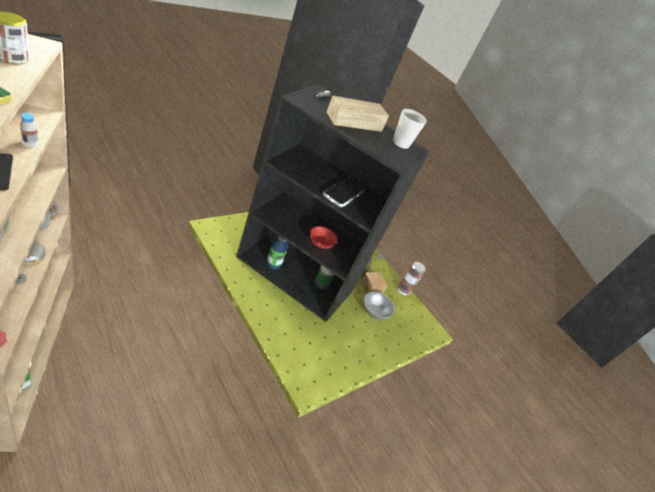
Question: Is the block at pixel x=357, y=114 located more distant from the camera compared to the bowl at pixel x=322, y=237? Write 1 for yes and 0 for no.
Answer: 0

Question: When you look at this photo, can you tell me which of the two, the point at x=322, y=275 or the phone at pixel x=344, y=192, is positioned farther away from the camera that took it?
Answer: The point at x=322, y=275.

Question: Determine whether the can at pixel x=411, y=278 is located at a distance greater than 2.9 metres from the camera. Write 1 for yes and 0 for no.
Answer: 0

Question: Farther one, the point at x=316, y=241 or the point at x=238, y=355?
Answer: The point at x=238, y=355.

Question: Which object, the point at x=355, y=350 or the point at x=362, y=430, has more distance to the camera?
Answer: The point at x=362, y=430.

